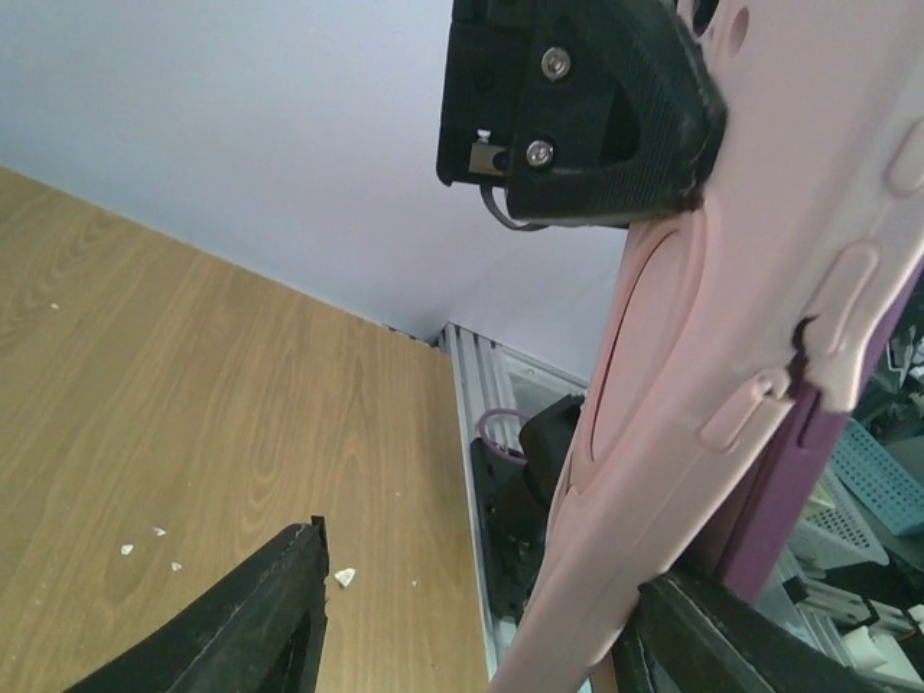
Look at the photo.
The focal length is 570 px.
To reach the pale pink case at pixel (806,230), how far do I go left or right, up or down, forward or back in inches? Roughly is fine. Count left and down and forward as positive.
[-1, -2, -1]
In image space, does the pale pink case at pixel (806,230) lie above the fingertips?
yes
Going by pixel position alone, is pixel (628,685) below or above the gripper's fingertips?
below
